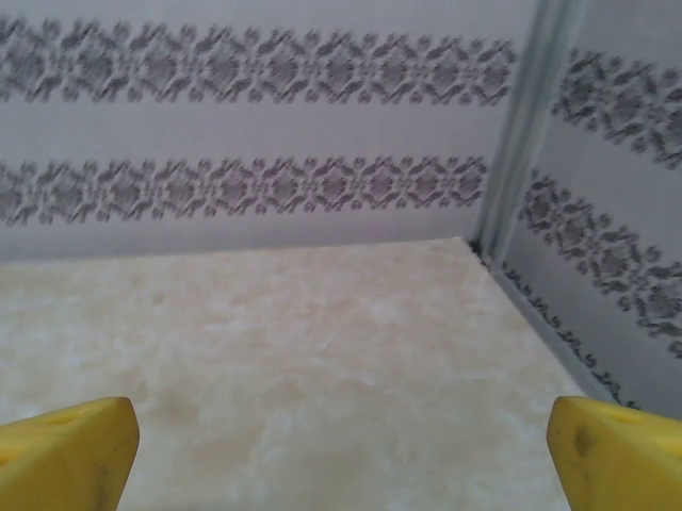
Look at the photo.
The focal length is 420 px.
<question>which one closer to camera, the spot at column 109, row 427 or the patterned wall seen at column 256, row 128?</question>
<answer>The spot at column 109, row 427.</answer>
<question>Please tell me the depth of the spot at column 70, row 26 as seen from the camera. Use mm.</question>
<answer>376 mm.</answer>
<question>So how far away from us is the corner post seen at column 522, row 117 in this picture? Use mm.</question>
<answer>486 mm.</answer>
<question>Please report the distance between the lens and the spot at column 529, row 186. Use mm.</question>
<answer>514 mm.</answer>
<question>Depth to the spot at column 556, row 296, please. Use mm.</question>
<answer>480 mm.</answer>
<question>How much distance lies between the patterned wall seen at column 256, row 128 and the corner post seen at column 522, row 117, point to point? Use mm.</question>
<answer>307 mm.</answer>
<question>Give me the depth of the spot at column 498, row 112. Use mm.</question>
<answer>499 mm.</answer>
